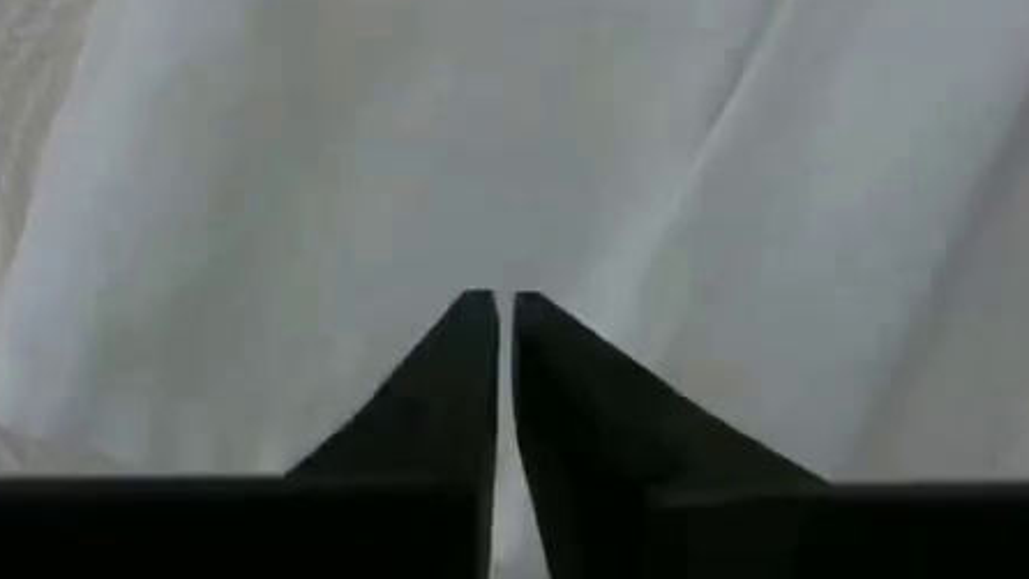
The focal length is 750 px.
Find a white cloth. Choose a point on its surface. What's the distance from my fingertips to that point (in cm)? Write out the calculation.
Where the fingertips would meet: at (505, 322), depth ≈ 11.0 cm
White cloth: at (575, 33), depth ≈ 14.9 cm
Forward = object depth − fingertip depth = 14.9 − 11.0 = 3.9 cm
Right of the fingertips ≈ 1.8 cm
Down from the fingertips ≈ -5.1 cm
Straight-line distance = √(forward² + right² + down²) = √(3.9² + 1.8² + (-5.1)²) = 6.7 cm
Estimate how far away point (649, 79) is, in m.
0.151
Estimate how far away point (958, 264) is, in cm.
16.1
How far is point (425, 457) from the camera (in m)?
0.060
